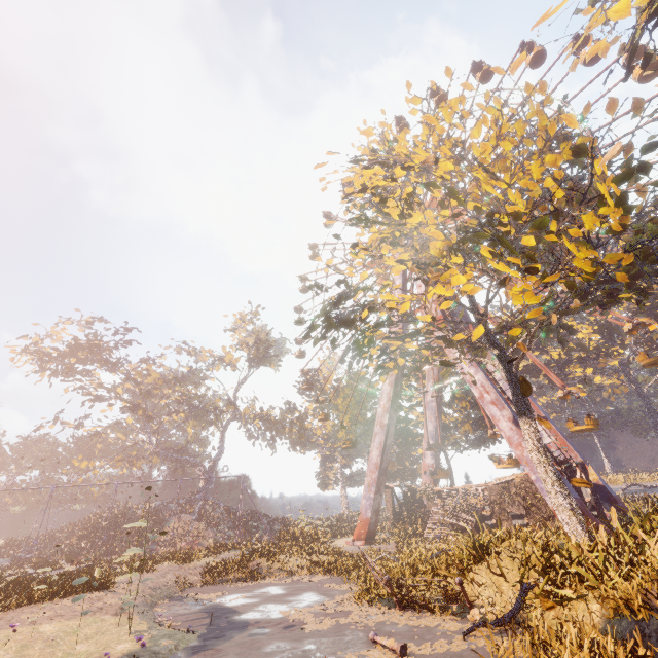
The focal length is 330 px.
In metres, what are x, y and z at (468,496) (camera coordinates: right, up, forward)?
(9.43, -11.31, 22.28)

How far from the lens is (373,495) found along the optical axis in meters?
25.7

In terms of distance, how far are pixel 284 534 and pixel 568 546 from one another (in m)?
22.5

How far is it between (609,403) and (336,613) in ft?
259

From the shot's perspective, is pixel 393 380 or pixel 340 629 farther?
pixel 393 380

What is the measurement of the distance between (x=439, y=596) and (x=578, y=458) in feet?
65.2

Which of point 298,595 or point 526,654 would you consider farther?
point 298,595

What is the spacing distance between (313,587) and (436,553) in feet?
17.2

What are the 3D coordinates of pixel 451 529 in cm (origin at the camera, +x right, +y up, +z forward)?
(785, -1285, 2103)

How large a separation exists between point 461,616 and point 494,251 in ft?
30.8

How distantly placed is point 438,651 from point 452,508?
59.3 feet

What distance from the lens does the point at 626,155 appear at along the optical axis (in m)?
9.81

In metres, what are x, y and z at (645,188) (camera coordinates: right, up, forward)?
(9.59, 4.26, 9.98)

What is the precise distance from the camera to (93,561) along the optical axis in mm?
22750

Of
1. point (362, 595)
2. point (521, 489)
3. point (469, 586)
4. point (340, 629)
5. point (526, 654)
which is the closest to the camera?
point (526, 654)

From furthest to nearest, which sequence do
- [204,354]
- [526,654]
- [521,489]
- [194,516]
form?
[204,354], [194,516], [521,489], [526,654]

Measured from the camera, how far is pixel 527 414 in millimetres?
11141

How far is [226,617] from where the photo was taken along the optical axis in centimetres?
977

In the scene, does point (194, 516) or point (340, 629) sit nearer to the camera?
point (340, 629)

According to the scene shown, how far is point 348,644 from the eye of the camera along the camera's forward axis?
23.4 feet

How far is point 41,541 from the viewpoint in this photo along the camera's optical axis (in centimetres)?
3881

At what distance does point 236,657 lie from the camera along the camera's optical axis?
6.82m

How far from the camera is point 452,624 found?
25.7 ft
